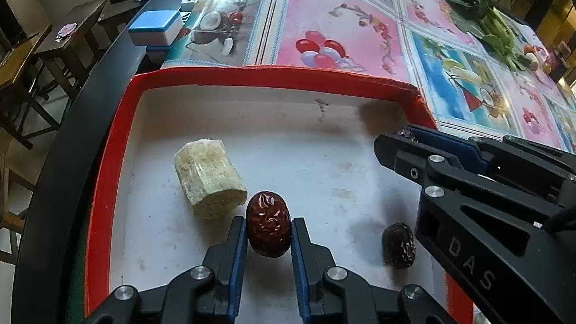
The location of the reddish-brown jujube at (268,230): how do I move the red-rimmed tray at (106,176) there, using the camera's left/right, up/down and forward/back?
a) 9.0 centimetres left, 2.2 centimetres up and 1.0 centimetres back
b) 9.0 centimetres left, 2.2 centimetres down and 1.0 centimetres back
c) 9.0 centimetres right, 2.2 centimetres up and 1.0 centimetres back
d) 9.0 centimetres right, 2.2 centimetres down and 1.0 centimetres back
d
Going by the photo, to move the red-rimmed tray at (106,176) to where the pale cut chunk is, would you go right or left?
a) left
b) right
b
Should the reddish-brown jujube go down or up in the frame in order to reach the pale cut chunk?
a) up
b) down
a
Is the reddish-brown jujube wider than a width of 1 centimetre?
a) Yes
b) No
a
